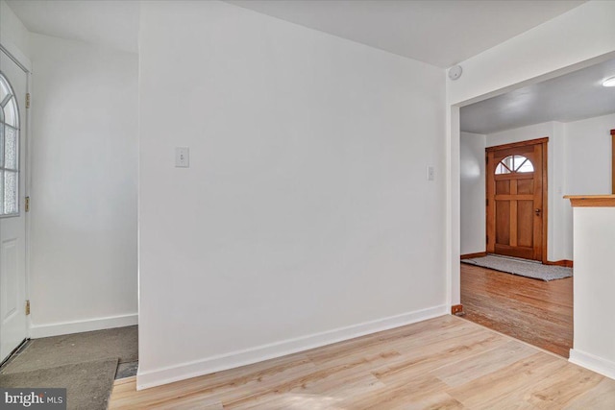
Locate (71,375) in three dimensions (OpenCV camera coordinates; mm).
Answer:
(-1421, 1030, 1854)

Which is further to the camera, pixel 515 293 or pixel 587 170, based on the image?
pixel 587 170

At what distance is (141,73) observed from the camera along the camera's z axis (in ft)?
5.77

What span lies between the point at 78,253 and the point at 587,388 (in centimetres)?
354

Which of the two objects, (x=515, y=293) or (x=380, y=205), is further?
(x=515, y=293)

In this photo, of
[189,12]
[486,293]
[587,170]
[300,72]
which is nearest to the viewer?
[189,12]

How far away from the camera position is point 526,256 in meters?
5.44

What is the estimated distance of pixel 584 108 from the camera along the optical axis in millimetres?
4270

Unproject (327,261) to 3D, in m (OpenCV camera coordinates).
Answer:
(0.15, 0.43, 2.31)

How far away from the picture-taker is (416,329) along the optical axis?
2551 mm

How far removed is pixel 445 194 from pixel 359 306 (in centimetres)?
135

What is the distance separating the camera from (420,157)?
2.76 meters

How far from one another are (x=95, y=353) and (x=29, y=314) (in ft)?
2.29

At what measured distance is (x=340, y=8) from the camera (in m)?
1.99

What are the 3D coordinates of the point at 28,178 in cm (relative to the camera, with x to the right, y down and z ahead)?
(-205, -20, 227)

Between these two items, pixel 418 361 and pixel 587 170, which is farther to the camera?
pixel 587 170

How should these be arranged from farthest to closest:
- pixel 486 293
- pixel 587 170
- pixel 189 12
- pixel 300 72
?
pixel 587 170
pixel 486 293
pixel 300 72
pixel 189 12

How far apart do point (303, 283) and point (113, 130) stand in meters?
1.98

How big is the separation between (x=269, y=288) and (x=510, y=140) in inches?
218

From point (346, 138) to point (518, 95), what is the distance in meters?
2.70

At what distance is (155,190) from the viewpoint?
1792mm

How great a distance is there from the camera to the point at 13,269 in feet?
6.93

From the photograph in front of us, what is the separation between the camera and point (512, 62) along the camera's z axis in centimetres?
235
